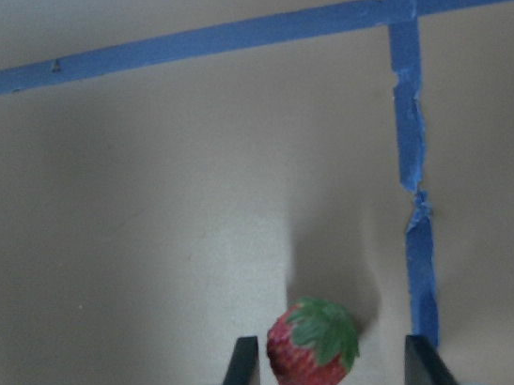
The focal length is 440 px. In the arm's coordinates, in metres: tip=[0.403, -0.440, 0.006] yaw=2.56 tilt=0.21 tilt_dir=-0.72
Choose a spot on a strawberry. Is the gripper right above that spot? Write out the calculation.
Strawberry: pixel (314, 361)
Going straight down, the gripper lands at: (331, 360)
Error right in the picture ≈ -0.003 m
Error up in the picture ≈ 0.008 m
Picture right, in the arm's axes = (cos(yaw), sin(yaw)) = (cos(2.56), sin(2.56)) = (-0.836, 0.549)
Picture up, in the arm's axes = (-sin(yaw), cos(yaw)) = (-0.549, -0.836)
Move = error right × picture right + error up × picture up = -0.003 × (-0.836, 0.549) + 0.008 × (-0.549, -0.836) = (-0.002, -0.008) m
New position = tip + move = (0.403, -0.440) + (-0.002, -0.008) = (0.401, -0.448) m
Distance to move = √((-0.002)² + (-0.008)²) = 0.008 m
Lined up (within 0.02 m)? 0.008 < 0.02, so yes
